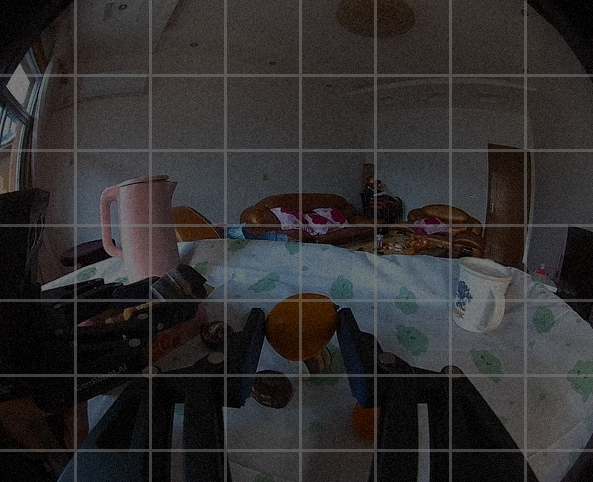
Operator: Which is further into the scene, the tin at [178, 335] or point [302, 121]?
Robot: Point [302, 121]
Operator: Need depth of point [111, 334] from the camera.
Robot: Around 0.09 m
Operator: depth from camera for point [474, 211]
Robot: Around 3.06 m
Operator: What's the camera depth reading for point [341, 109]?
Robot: Around 3.66 m
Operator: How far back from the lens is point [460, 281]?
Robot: Around 0.28 m
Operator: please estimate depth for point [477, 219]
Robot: Around 3.04 m
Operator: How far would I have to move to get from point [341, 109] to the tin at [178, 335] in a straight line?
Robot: Around 4.59 m
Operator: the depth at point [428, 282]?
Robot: Around 0.37 m
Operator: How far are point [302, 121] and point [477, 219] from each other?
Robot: Around 3.42 m
